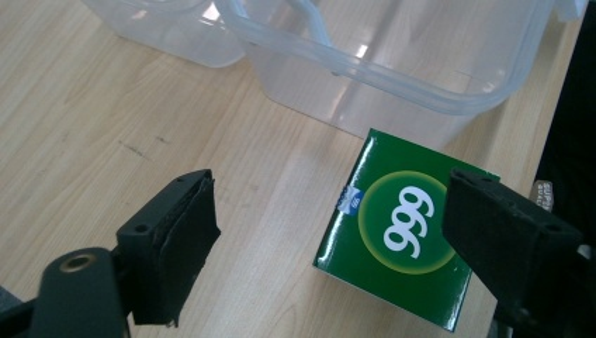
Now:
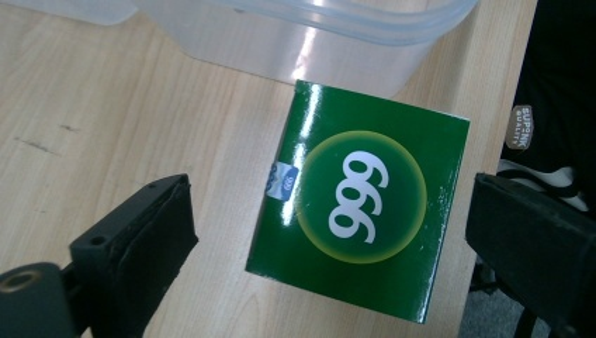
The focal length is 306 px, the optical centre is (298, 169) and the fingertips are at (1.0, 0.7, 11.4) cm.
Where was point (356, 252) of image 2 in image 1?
[403, 263]
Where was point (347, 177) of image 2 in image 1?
[401, 205]
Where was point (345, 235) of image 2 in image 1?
[395, 249]
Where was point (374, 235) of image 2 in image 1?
[419, 252]
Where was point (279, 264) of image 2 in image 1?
[340, 263]
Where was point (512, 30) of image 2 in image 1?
[536, 116]
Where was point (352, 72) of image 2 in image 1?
[400, 130]
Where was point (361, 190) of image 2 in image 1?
[412, 216]
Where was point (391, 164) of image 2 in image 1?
[436, 199]
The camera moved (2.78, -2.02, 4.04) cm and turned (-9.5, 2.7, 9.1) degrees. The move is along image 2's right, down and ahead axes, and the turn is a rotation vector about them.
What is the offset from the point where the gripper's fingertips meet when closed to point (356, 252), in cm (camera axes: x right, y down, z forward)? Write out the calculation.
Same point in image 1: (403, 263)
Lens distortion: small
Without the rotation = (403, 263) rotated by (9.5, -2.7, -9.1) degrees = (393, 193)
Parallax in y = 193 − 252 = -59 px
Pixels from centre = 193 − 169 = 24 px
Depth = (focal length × move down − pixels from centre × move ahead) / parallax = (306 × (-2.02) − 24 × 4.04) / (-59) = (-618.12 − 96.96) / (-59) = -715.08 / (-59) = 12.1 cm
Right of the camera = (x − centre x) × depth / focal length = (356 − 298) × 12.1 / 306 = 2.3 cm
Down from the camera = (y − centre y) × depth / focal length = (252 − 169) × 12.1 / 306 = 3.3 cm
Offset = (right, down, depth) − fingertips = (2.3, 3.3, 12.1) − (1.0, 0.7, 11.4) = (1.3, 2.6, 0.7) cm
Between the fingers? no
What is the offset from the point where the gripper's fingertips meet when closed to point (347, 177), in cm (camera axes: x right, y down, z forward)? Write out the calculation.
Same point in image 1: (401, 205)
Lens distortion: small
Without the rotation = (401, 205) rotated by (9.5, -2.7, -9.1) degrees = (385, 139)
Parallax in x = 385 − 347 = 38 px
Pixels from centre = 385 − 298 = 87 px
Depth = (focal length × move right − pixels from centre × move ahead) / parallax = (306 × 2.78 − 87 × 4.04) / 38 = (850.68 − 351.48) / 38 = 499.2 / 38 = 13.1 cm
Right of the camera = (x − centre x) × depth / focal length = (347 − 298) × 13.1 / 306 = 2.1 cm
Down from the camera = (y − centre y) × depth / focal length = (177 − 169) × 13.1 / 306 = 0.3 cm
Offset = (right, down, depth) − fingertips = (2.1, 0.3, 13.1) − (1.0, 0.7, 11.4) = (1.1, -0.4, 1.7) cm
Between the fingers? no
